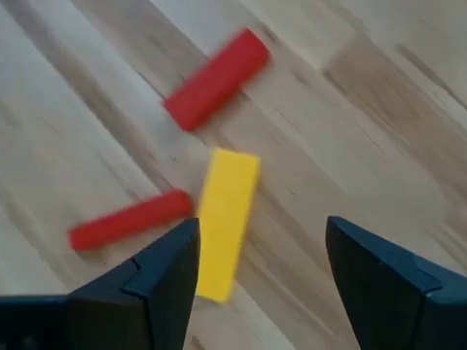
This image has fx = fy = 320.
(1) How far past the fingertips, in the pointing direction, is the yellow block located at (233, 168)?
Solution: 3.5 inches
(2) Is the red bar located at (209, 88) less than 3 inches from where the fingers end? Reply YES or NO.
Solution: NO
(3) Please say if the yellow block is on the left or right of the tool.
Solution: left
